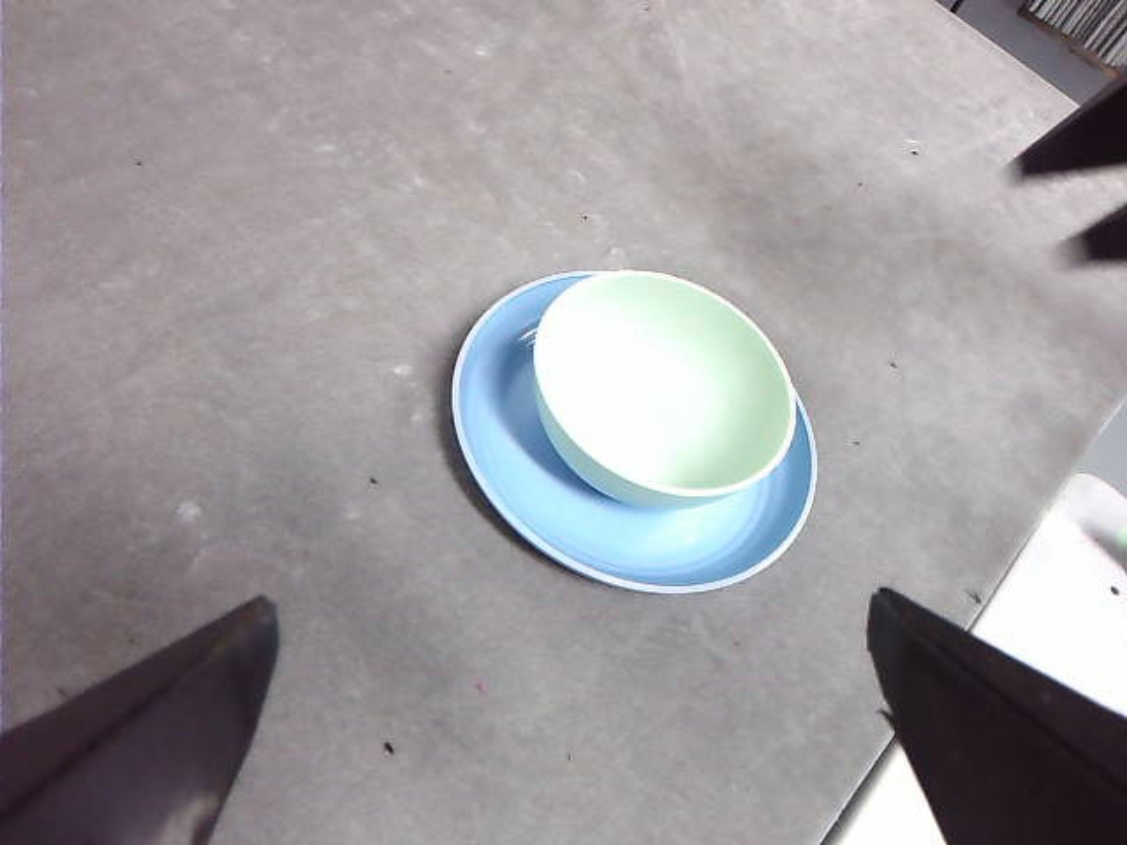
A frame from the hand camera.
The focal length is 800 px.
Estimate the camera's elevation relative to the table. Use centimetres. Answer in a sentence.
It's 34.9 cm up.
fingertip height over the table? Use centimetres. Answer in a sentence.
The drop is 23.5 cm.
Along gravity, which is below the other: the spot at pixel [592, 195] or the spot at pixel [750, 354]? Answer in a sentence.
It's the spot at pixel [592, 195].
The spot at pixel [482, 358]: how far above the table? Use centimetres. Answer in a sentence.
Its height is 1.8 cm.
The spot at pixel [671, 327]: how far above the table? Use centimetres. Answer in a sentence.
Its height is 3.2 cm.
